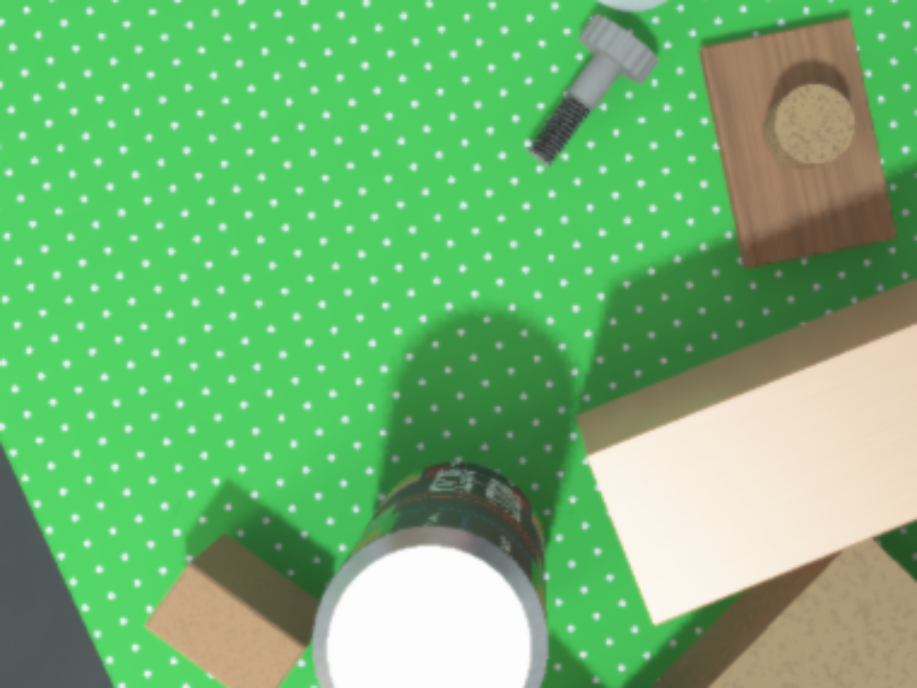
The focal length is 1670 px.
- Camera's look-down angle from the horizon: 86 degrees
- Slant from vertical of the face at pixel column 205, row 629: 90 degrees
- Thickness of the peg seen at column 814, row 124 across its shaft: 2.3 centimetres
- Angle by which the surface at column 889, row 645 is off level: 0 degrees
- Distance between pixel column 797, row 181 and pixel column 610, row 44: 7.0 centimetres
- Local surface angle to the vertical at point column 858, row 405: 90 degrees
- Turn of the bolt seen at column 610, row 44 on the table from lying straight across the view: 54 degrees
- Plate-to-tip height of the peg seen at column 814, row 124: 2.5 centimetres
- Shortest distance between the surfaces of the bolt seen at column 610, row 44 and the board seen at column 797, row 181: 1.4 centimetres
